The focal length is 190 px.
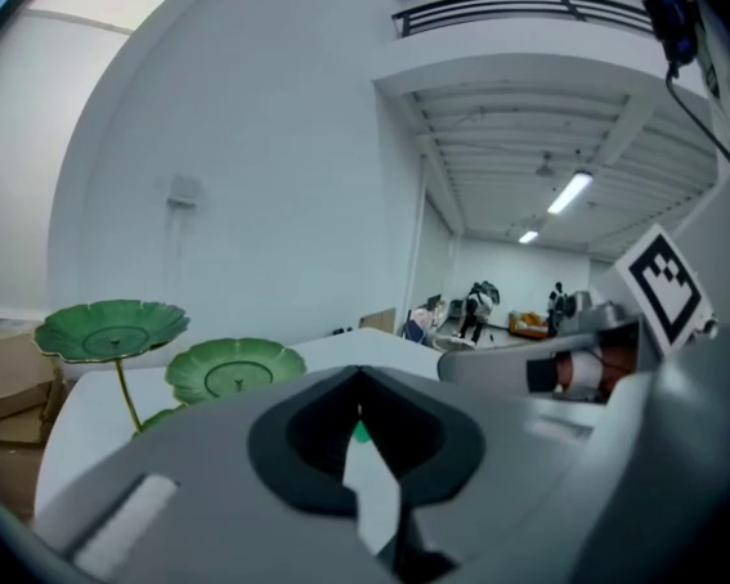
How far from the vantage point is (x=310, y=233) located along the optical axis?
83.3 centimetres

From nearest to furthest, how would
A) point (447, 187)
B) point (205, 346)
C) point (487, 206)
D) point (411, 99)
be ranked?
1. point (205, 346)
2. point (411, 99)
3. point (447, 187)
4. point (487, 206)

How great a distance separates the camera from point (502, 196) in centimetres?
265.0

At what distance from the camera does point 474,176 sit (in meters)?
2.36

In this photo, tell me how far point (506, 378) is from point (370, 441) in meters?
0.37

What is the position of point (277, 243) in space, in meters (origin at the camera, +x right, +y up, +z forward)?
(-0.342, 0.186, 0.700)

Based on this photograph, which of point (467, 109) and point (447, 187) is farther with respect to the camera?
point (447, 187)

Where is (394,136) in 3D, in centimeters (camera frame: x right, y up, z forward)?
(25.8, 125.4, 129.4)

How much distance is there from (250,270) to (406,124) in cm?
181.0

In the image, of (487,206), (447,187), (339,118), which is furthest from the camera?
(487,206)

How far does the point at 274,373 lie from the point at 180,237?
49.8 centimetres

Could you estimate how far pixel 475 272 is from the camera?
487.6 centimetres

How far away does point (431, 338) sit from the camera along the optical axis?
2.90 meters

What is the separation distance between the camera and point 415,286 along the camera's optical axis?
291.1 cm

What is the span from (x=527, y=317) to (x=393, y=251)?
15.915 ft

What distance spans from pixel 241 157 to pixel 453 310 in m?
5.57

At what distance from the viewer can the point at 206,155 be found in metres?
0.40

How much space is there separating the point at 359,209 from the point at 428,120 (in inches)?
56.71

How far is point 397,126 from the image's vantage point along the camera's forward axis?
1299 millimetres

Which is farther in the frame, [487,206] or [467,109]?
[487,206]

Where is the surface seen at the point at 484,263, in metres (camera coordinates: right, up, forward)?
(3.227, 0.726, 4.770)

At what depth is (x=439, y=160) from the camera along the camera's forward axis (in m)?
2.05

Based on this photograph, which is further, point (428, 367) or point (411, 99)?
point (411, 99)
